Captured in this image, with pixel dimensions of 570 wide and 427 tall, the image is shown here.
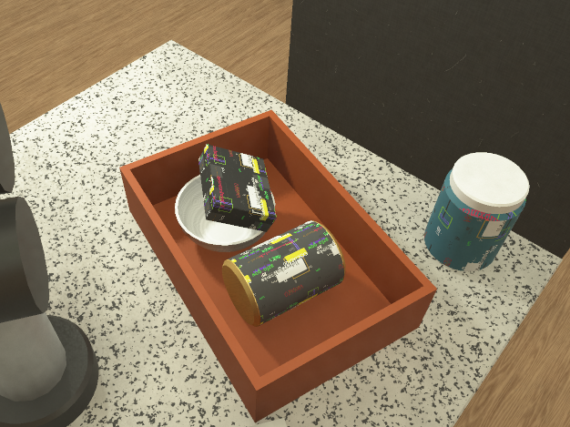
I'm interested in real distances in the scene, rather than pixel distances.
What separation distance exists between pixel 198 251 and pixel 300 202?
142 millimetres

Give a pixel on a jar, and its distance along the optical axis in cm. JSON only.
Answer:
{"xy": [475, 210], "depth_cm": 59.0}

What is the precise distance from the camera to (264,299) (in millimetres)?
553

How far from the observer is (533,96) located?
0.962 m

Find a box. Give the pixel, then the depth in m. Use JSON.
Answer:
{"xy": [236, 188], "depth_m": 0.607}

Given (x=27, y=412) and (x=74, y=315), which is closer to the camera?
(x=27, y=412)

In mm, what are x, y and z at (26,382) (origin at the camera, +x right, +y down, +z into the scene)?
(-220, 144, 480)

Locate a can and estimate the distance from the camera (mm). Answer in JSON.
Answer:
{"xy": [283, 272], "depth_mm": 562}

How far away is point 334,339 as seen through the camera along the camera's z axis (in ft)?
1.694

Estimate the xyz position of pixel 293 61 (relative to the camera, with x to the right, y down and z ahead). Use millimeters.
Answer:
(18, -332, 1268)

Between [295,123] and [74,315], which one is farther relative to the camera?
[295,123]

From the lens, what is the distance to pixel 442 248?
647 millimetres

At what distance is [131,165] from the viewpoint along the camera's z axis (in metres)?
0.639

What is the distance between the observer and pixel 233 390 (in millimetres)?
557

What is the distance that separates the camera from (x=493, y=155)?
621 mm

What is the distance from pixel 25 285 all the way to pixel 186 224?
0.292 m

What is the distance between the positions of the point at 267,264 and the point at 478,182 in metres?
0.229

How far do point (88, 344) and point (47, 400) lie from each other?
0.202ft

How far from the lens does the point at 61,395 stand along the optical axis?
507 millimetres

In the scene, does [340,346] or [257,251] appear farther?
[257,251]
